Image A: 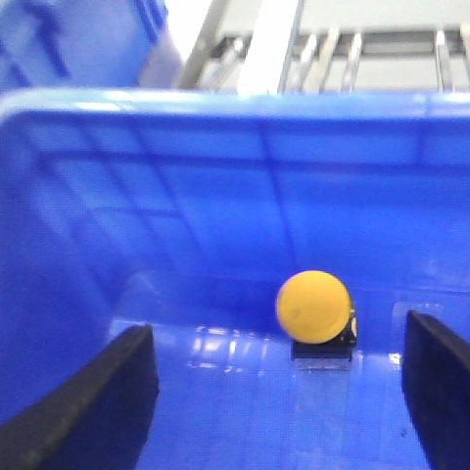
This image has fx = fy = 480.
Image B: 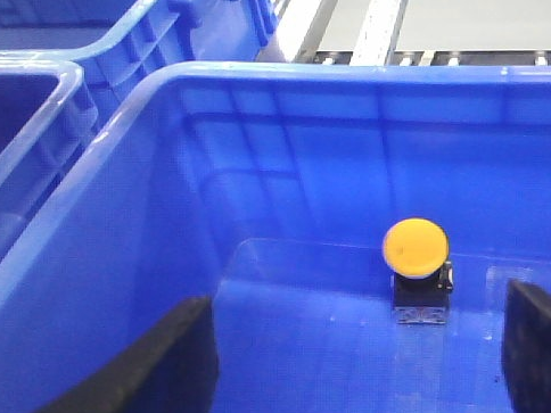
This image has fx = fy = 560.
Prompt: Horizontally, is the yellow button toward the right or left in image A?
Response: right

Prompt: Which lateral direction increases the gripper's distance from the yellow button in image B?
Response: left

